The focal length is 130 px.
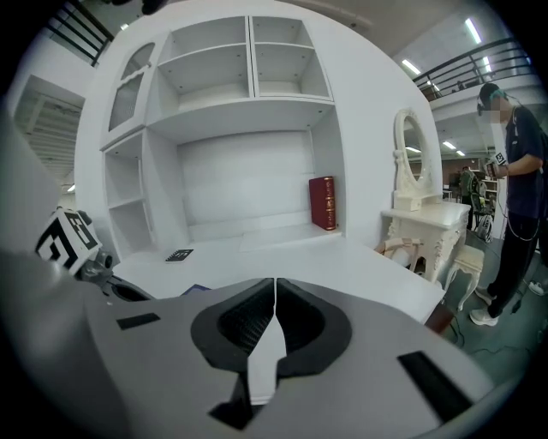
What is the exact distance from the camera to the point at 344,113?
605 mm

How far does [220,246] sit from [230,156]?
43.2cm

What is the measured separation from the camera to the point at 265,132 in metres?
0.59

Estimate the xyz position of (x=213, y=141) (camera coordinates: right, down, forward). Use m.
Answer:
(-0.308, -0.377, 0.566)

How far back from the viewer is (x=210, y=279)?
11.71 inches

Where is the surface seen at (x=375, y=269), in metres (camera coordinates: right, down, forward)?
(0.243, 0.131, 0.252)

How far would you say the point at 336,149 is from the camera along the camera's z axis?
436 mm

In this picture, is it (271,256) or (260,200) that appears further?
(260,200)

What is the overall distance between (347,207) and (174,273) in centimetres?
62.3

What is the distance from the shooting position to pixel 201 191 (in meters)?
0.60

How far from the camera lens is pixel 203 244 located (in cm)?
54.2

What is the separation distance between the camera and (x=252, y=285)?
0.09 m

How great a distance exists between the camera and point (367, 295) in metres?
0.19

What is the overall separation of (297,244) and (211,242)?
39.9 centimetres

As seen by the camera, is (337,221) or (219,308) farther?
(337,221)

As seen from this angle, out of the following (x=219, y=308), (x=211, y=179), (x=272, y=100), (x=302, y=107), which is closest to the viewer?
(x=219, y=308)

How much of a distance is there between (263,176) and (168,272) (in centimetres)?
56.3

